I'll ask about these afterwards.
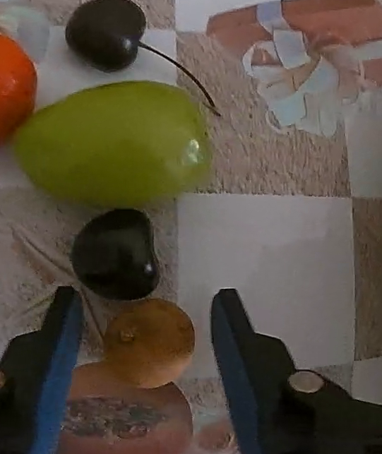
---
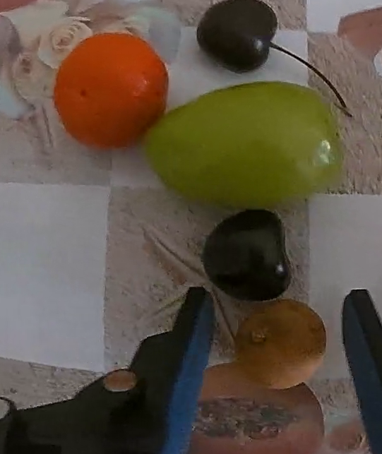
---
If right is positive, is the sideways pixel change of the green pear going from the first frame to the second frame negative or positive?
positive
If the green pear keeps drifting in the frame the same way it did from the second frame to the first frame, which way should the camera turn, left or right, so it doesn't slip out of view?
left
